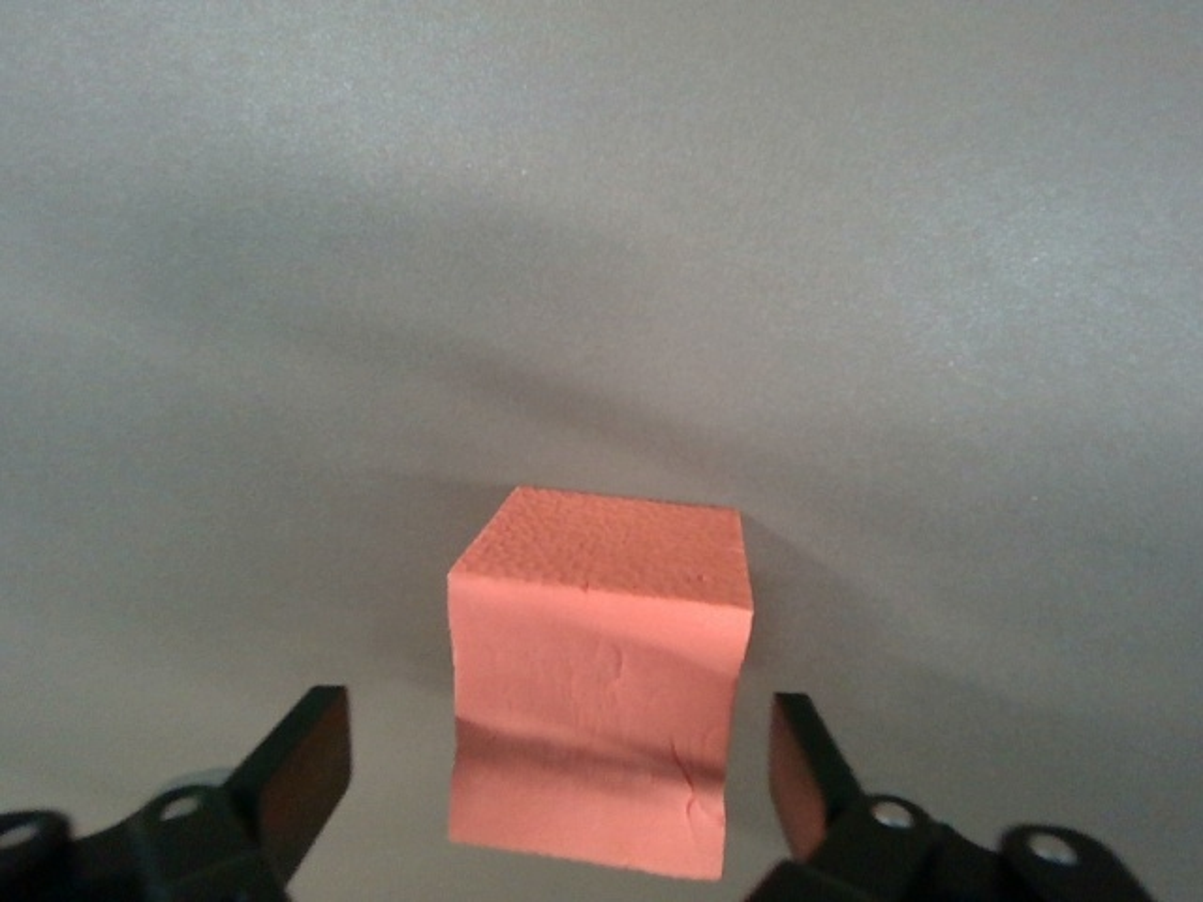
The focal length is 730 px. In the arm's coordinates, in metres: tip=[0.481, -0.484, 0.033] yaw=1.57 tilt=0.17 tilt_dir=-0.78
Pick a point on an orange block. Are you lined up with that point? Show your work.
Orange block: at (598, 677)
Going straight down, the gripper lands at: (561, 734)
Offset right in the image ≈ 0.012 m
Offset up in the image ≈ 0.025 m
Image right, in the arm's axes = (cos(yaw), sin(yaw)) = (cos(1.57), sin(1.57)) = (0.001, 1.000)
Image up, in the arm's axes = (-sin(yaw), cos(yaw)) = (-1.000, 0.001)
Move = offset right × image right + offset up × image up = 0.012 × (0.001, 1.000) + 0.025 × (-1.000, 0.001) = (-0.025, 0.012) m
Target = tip + move = (0.481, -0.484) + (-0.025, 0.012) = (0.456, -0.472) m
Distance to move = √((-0.025)² + 0.012²) = 0.028 m
Lined up (within 0.02 m)? 0.028 ≥ 0.02, so no
